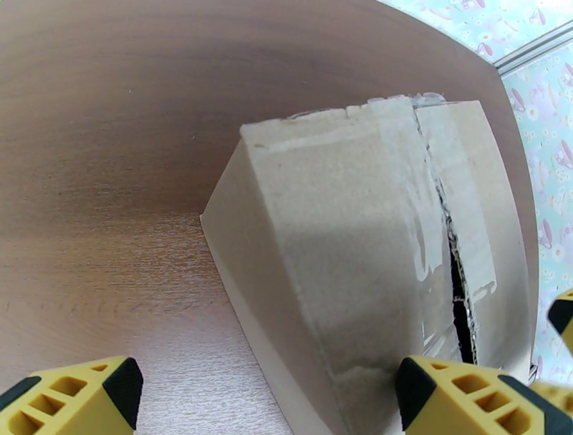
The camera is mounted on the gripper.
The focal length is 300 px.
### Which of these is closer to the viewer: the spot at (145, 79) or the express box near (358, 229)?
the express box near (358, 229)

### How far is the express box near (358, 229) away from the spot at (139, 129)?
around 20.7 centimetres

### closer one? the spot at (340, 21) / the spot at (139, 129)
the spot at (139, 129)

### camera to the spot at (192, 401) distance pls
around 20.9 centimetres

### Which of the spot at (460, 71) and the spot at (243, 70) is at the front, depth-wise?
the spot at (243, 70)

